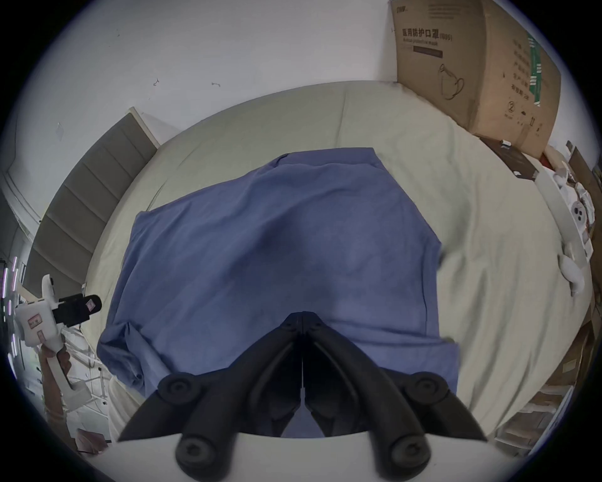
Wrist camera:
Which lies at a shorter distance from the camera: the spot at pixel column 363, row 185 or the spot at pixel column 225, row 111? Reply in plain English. The closer one is the spot at pixel column 363, row 185.
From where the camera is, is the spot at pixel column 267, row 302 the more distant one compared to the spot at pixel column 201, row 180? no
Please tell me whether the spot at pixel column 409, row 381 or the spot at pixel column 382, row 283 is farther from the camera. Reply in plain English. The spot at pixel column 382, row 283 is the farther one.
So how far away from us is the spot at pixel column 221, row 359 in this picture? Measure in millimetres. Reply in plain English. Roughly 163 millimeters from the viewpoint.
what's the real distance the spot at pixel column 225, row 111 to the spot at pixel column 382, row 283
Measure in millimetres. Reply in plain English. The distance is about 1015 millimeters.
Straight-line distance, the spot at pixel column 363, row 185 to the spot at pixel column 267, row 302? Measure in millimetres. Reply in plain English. Roughly 193 millimeters.
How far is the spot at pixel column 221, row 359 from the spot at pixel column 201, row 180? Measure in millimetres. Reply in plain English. Around 367 millimeters.
